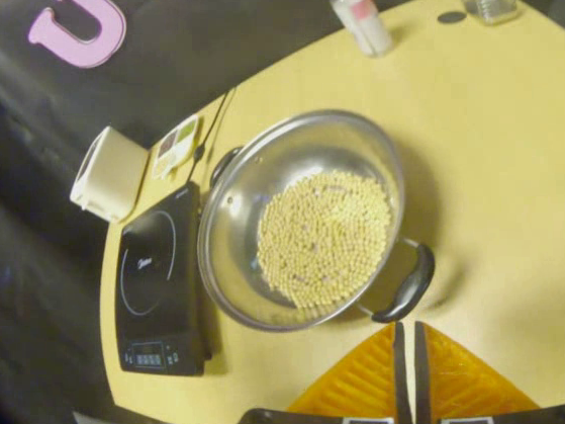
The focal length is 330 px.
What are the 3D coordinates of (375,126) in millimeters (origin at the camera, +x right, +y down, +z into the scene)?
(83, -90, 283)

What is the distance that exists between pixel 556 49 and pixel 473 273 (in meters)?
0.366

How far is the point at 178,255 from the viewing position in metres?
0.471

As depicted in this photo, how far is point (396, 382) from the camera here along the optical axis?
0.295 feet

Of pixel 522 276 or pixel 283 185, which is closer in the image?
pixel 522 276

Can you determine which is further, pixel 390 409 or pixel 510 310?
pixel 510 310

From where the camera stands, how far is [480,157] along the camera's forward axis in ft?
0.924

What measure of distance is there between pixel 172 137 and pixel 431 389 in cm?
83.8

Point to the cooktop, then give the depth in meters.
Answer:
(160, 280), 0.477 meters

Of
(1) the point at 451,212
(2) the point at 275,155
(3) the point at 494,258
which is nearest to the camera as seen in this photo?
(3) the point at 494,258

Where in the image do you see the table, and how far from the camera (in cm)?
[563,158], 21.8 cm

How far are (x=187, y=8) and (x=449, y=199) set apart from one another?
649mm

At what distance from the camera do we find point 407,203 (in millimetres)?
316

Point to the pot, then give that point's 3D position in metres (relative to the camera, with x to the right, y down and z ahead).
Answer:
[300, 218], at (0.022, 0.008, 0.392)

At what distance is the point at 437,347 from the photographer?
105 millimetres

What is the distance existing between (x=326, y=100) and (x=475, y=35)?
266 millimetres

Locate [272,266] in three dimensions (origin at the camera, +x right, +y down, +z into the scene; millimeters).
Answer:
(-15, 73, 388)

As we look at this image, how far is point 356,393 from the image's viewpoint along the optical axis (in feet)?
0.290

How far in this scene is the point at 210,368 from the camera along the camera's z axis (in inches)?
16.07

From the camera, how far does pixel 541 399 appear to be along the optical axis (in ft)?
0.505
